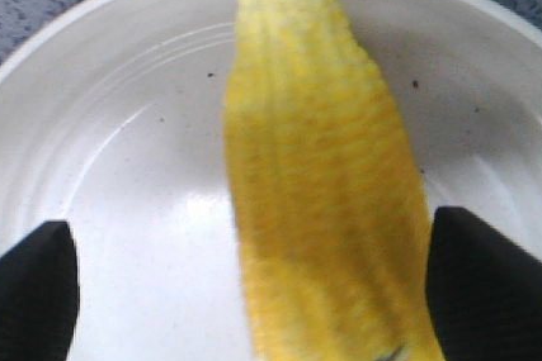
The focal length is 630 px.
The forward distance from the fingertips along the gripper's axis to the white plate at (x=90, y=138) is 2.3 in.
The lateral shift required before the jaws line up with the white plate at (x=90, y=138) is 1.7 in to the left.
